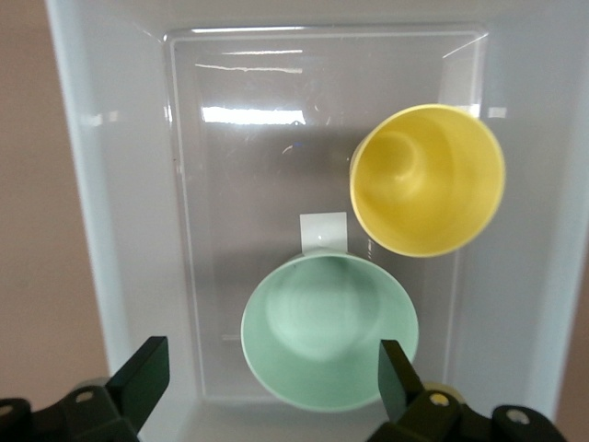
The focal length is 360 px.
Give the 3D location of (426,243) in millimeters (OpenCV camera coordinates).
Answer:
(73, 10, 201)

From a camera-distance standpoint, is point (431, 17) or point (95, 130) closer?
point (95, 130)

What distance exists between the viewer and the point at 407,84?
0.25m

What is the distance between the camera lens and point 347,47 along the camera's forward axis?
24.3 centimetres

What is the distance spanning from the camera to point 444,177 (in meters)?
0.23

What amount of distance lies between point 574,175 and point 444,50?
0.12 m

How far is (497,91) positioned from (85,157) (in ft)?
0.87

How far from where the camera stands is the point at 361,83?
24.8 cm

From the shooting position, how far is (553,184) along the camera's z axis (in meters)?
0.21

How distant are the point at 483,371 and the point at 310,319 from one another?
0.453 ft

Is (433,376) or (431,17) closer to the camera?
(431,17)

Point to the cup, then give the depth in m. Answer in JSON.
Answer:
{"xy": [427, 180], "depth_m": 0.247}

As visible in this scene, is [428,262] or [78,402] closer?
[78,402]

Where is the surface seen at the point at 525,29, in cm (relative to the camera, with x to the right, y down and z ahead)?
(15.0, -12.9, 23.3)

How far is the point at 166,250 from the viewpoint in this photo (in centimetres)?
26.1

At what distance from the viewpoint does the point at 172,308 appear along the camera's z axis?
0.27m

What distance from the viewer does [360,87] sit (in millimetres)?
249

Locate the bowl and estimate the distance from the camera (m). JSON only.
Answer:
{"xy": [327, 332], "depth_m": 0.294}

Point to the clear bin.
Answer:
(92, 183)

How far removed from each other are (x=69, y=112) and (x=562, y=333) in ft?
0.95
